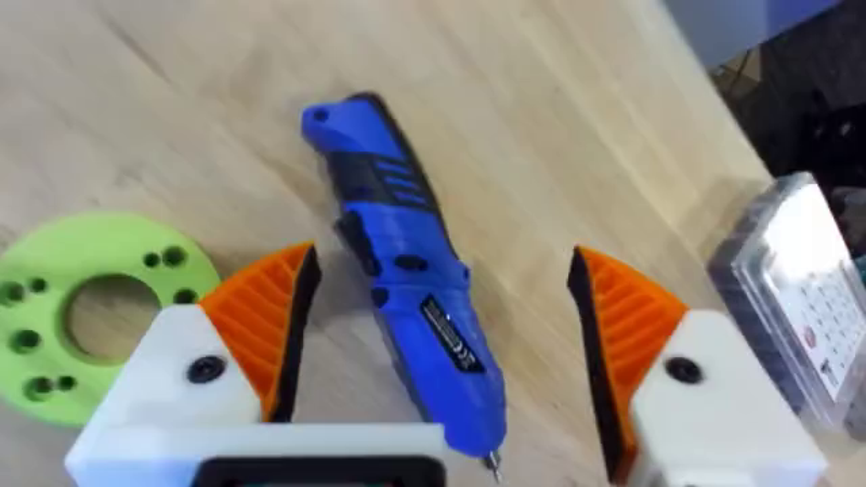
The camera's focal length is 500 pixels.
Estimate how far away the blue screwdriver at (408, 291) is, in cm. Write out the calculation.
Real size ≈ 4.8 cm
Edges: (376, 306), (465, 267)
Size in the image = √((465 - 376)² + (306 - 267)²) = 97 px
Distance = focal length · real size / size in the image = 500 · 4.8 / 97 = 24.7 cm
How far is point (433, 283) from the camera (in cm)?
23.5
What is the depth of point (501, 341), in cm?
32.3
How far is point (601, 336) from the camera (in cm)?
13.9
